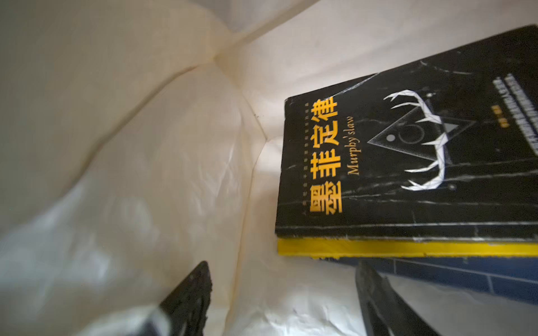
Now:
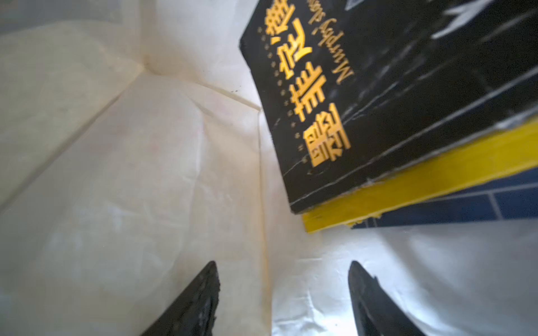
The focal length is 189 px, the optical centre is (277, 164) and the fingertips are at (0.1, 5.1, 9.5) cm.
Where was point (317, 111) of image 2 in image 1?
[328, 179]
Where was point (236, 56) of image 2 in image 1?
[276, 99]
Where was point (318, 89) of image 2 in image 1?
[333, 168]
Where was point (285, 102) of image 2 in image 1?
[305, 159]
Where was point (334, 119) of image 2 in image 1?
[337, 191]
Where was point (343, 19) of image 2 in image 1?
[364, 144]
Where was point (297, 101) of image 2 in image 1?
[315, 164]
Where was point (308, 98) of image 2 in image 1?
[324, 168]
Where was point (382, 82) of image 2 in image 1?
[373, 190]
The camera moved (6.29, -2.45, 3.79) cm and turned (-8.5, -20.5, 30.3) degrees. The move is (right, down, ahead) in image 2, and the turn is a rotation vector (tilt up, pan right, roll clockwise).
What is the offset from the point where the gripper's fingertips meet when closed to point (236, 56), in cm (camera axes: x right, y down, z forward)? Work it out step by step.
In image 1: (276, 99)
Lens distortion: small
Without the rotation = (276, 99) rotated by (8.5, 20.5, -30.3) degrees = (300, 56)
Shift in x = 300 - 236 = 64 px
Pixels from centre = 300 - 277 = 23 px
Depth = (focal length * move right - pixels from centre * move ahead) / shift = (189 * 6.29 - 23 * 3.79) / 64 = (1188.81 - 87.17) / 64 = 1101.64 / 64 = 17.2 cm
Right of the camera: about -3.7 cm
Down from the camera: about -9.2 cm
Offset = (right, down, depth) - fingertips = (-3.7, -9.2, 17.2) - (0.1, 5.1, 9.5) = (-3.8, -14.3, 7.7) cm
Is that point where the fingertips would close? no
